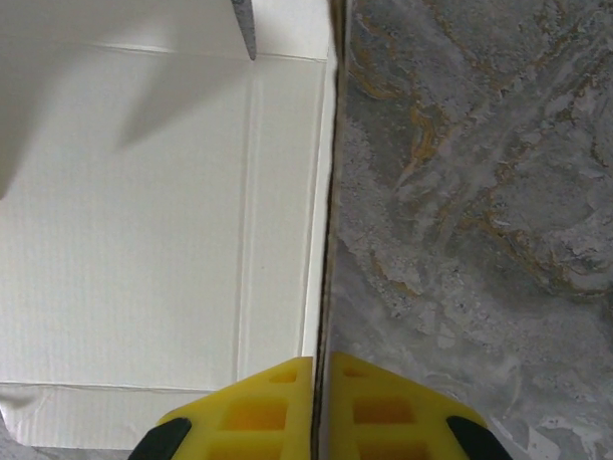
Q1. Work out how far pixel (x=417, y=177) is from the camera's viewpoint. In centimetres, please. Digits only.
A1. 21.6

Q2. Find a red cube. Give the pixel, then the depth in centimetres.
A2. No red cube in this image

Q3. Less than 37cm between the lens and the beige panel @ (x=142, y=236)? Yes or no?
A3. Yes

